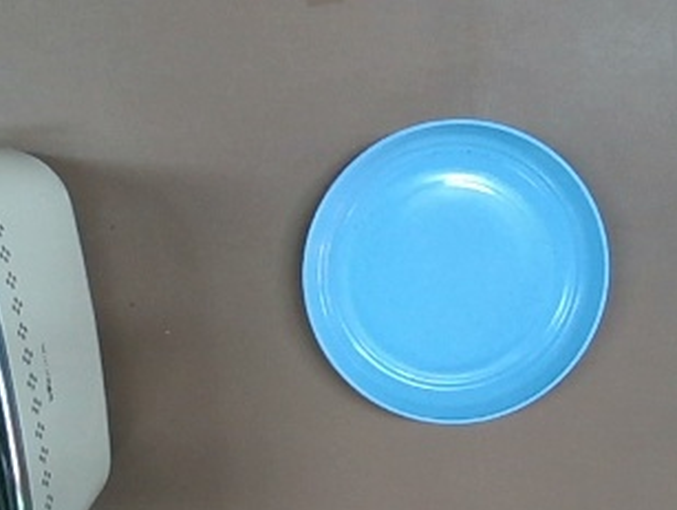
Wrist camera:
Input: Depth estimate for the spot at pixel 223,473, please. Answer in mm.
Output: Looks like 589 mm.
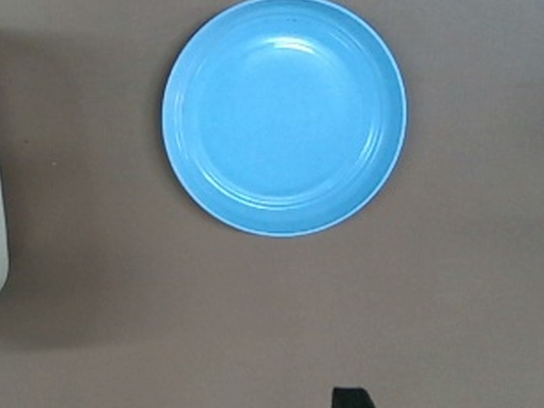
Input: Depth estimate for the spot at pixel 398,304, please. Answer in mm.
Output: Looks like 640 mm.
